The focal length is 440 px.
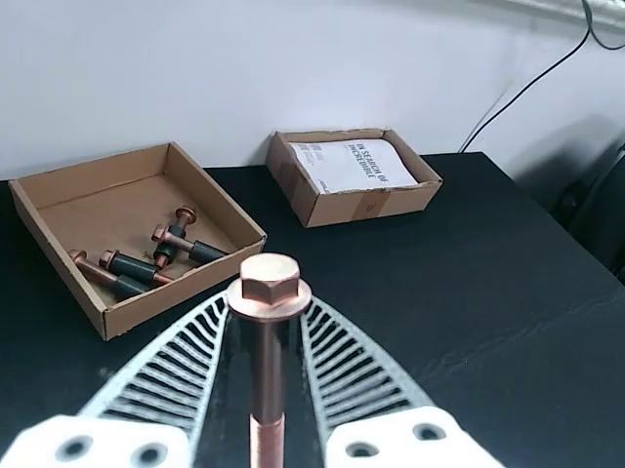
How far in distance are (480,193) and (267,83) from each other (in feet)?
1.23

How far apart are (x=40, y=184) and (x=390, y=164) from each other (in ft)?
1.25

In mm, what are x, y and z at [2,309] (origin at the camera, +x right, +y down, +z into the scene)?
(-226, 56, 323)

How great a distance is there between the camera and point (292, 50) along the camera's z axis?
1.462 ft

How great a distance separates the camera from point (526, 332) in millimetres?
481

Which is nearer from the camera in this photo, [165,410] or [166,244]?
[165,410]

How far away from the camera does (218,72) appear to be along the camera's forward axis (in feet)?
1.39

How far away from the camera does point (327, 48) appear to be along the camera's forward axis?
46.6 cm

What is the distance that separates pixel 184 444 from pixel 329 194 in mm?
389

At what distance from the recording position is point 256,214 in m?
0.47

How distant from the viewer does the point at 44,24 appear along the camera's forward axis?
32.7 centimetres

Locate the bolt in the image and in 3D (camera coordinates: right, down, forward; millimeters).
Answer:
(266, 362), at (-13, 36, 124)

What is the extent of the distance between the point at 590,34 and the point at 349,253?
1.750 ft

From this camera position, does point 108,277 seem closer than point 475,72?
Yes

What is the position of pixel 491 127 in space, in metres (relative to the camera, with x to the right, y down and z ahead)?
(0.293, -0.174, 0.723)

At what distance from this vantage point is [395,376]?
3.61 inches

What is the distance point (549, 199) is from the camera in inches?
41.43

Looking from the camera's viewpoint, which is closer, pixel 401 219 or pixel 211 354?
pixel 211 354
